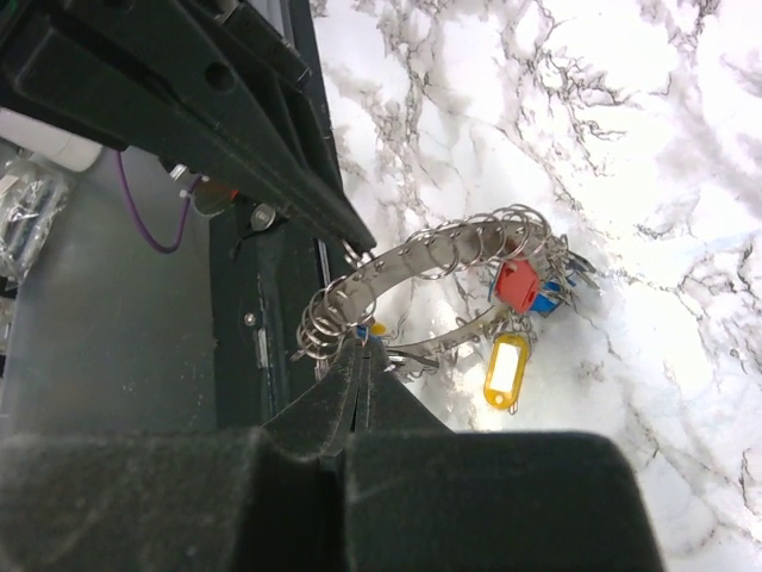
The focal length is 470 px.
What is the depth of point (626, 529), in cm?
2.9
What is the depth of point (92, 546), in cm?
2.9
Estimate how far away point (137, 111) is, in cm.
14.3
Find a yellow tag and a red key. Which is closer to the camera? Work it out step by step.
Yellow tag: pixel (508, 358), depth ≈ 30.4 cm
Red key: pixel (517, 286), depth ≈ 21.8 cm
Depths: 21.8 < 30.4
Closer: red key
